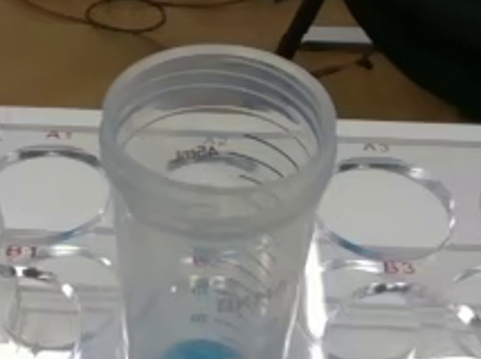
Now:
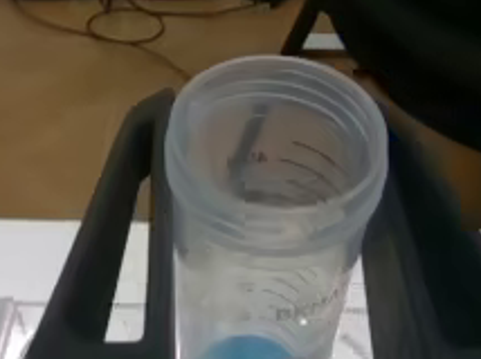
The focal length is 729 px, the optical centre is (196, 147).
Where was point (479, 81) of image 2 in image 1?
out of view
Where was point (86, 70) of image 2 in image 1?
[83, 57]
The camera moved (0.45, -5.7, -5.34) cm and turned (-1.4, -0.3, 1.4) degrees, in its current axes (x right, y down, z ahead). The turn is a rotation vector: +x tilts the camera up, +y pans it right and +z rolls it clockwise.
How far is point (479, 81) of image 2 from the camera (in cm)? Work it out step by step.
Same point in image 1: out of view, so can't triangulate
Depth ~ 78.9 cm
